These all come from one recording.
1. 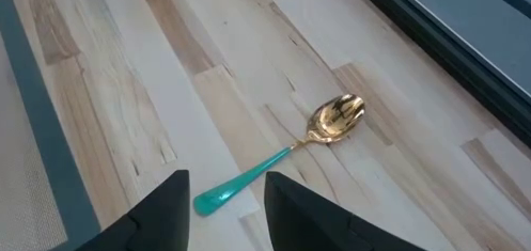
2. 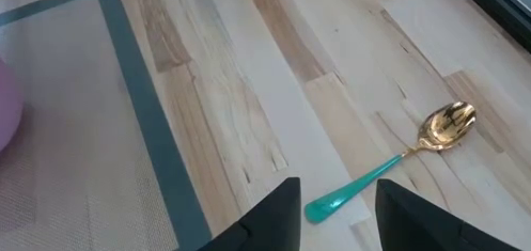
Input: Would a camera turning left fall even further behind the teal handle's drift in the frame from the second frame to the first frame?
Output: no
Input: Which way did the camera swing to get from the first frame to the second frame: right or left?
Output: left
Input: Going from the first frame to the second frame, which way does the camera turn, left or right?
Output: left
